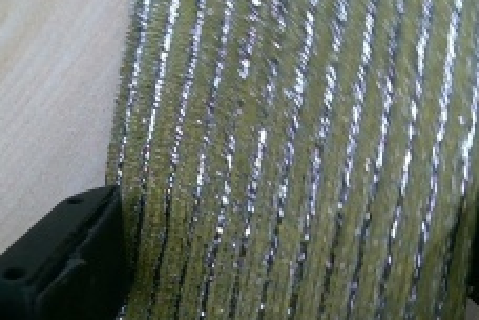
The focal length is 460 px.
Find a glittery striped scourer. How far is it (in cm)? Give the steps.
Position in the image: (314, 70)
Edge pixels: (113, 143), (476, 201)
Span in pixels = sqrt((476 - 113)^2 + (201 - 143)^2) = 368 px
Physical span ≈ 7.9 cm
Distance from the camera = focal length * physical span / span in pixels = 460 * 7.9 / 368 = 9.9 cm
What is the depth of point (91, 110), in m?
0.120
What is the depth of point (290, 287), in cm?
9.8
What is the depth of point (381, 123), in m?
0.096
